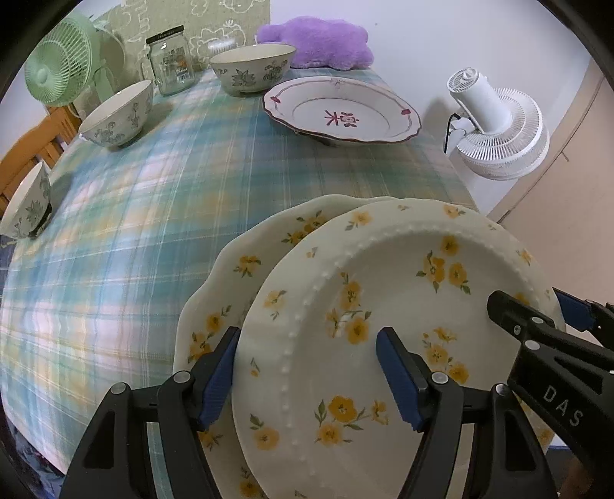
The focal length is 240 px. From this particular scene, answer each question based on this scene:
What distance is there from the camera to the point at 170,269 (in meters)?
0.153

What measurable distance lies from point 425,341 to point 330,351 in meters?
0.057

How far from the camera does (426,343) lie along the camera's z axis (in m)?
0.120

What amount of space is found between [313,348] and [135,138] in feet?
1.179

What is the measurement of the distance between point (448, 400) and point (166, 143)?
0.334 m

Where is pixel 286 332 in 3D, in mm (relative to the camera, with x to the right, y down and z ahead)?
(-10, 28, 99)

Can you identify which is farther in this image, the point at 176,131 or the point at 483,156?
the point at 483,156

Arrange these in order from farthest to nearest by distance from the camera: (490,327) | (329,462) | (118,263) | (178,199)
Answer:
(178,199) → (118,263) → (490,327) → (329,462)

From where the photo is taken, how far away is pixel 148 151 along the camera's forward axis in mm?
214

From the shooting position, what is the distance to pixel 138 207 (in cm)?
17.7

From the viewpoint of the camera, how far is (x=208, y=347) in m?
0.106

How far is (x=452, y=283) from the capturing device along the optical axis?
0.126m

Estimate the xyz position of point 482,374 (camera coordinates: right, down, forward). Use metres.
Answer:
(0.109, 0.067, 0.107)

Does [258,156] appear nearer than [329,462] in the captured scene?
No

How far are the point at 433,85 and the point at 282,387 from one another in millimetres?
725

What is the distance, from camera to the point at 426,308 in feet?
0.412

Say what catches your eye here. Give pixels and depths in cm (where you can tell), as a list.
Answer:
- checked tablecloth [154, 215]: 17.3 cm
- glass jar [171, 61]
- red-trimmed plate [342, 115]: 23.6 cm

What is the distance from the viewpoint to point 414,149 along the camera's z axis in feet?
0.737
